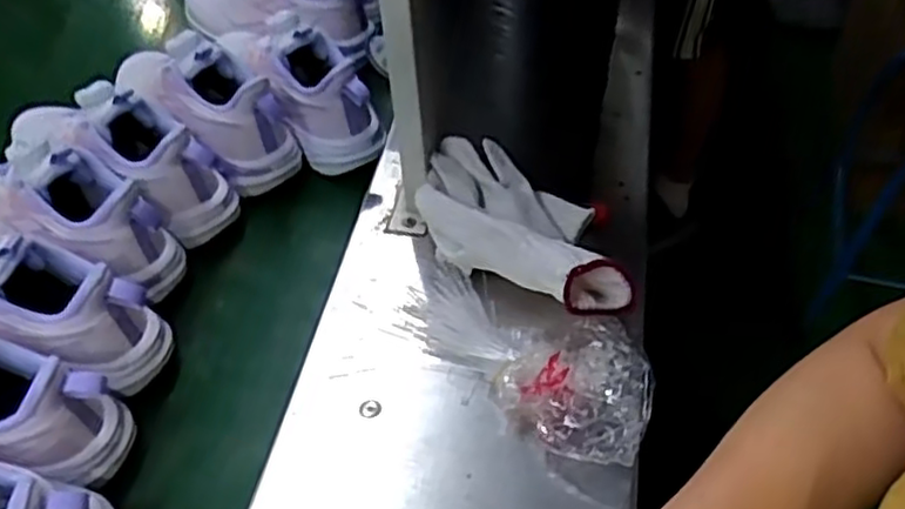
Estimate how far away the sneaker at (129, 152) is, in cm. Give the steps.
Edge pixels: (33, 107), (232, 222)
True size across the view ≈ 18.9 cm
Apparent size = √((232 - 33)² + (222 - 107)²) = 230 px
Focal length ≈ 780 px
Depth = focal length × true size / apparent size = 780 × 18.9 / 230 = 64.1 cm
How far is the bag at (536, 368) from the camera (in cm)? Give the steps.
Edge pixels: (393, 325), (651, 409)
True size across the view ≈ 18.9 cm
Apparent size = √((651 - 393)² + (409 - 325)²) = 271 px
Depth = focal length × true size / apparent size = 780 × 18.9 / 271 = 54.4 cm
